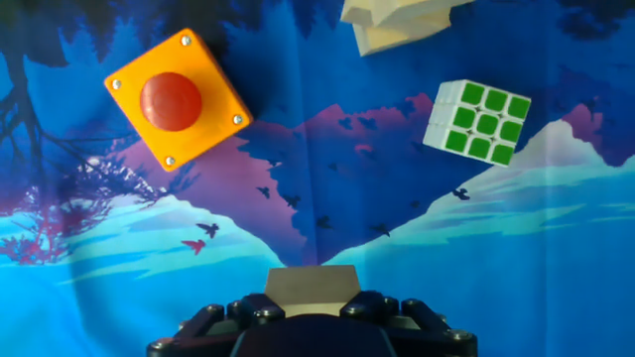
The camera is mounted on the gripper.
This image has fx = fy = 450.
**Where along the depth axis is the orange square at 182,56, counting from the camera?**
Around 31.3 centimeters.

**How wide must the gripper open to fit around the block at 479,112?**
It's about 7.3 centimeters across.

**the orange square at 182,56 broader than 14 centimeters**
No.

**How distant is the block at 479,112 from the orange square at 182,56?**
approx 22.1 centimeters

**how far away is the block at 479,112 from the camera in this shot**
Roughly 33.9 centimeters.

